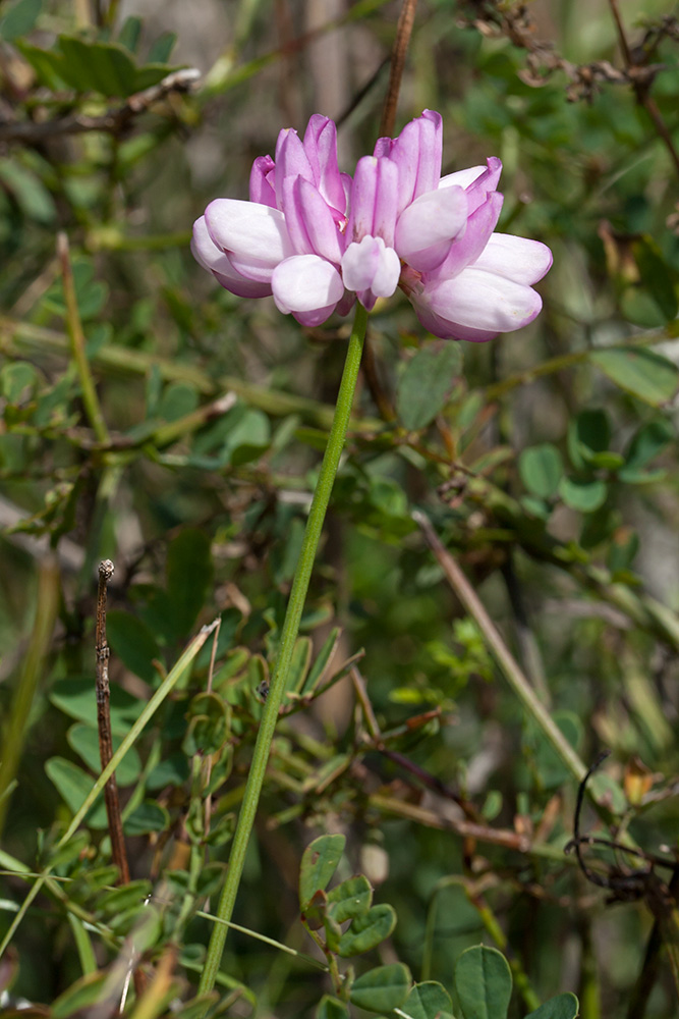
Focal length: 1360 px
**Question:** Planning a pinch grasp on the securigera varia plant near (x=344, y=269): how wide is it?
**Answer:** 3 cm

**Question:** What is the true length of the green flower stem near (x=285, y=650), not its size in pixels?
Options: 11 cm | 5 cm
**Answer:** 5 cm

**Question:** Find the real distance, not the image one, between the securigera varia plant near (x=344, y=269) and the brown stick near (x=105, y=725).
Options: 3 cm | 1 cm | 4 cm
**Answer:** 4 cm

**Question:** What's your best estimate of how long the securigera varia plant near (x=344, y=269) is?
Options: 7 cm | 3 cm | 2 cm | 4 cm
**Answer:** 7 cm

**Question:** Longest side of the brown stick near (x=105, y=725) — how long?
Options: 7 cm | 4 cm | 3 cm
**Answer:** 3 cm

